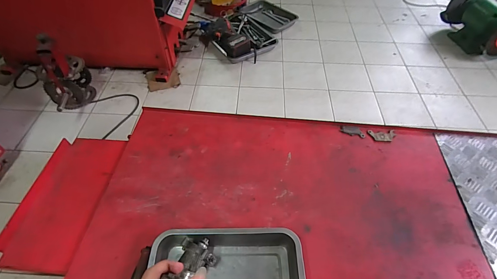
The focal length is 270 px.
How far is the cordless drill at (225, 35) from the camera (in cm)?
136.0
